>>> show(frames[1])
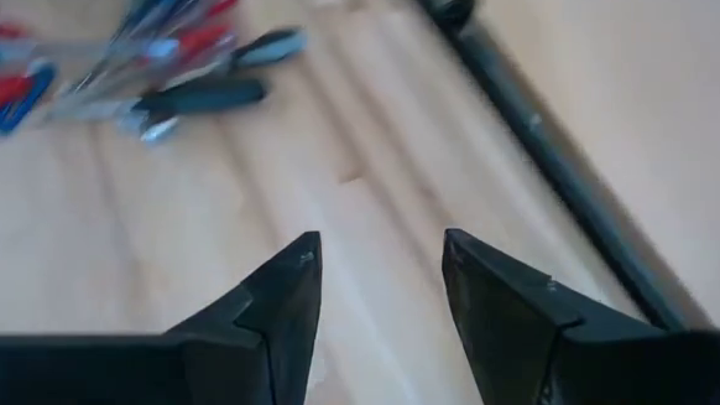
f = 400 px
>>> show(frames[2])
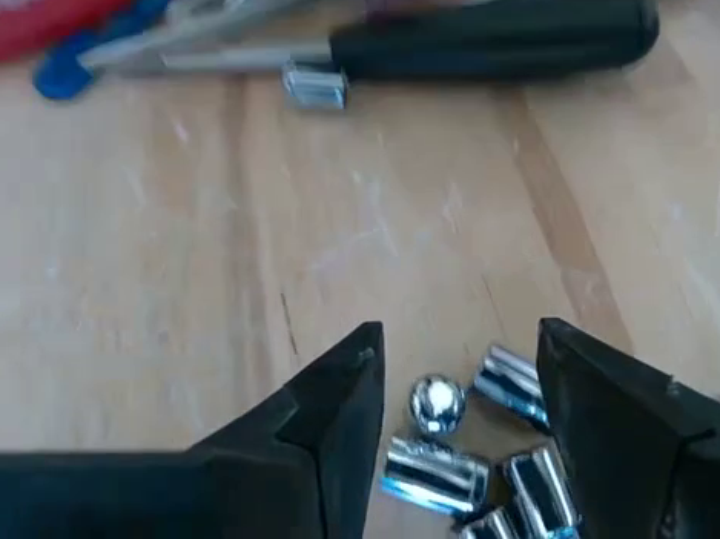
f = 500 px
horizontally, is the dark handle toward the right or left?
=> right
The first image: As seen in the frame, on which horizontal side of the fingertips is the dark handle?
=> left
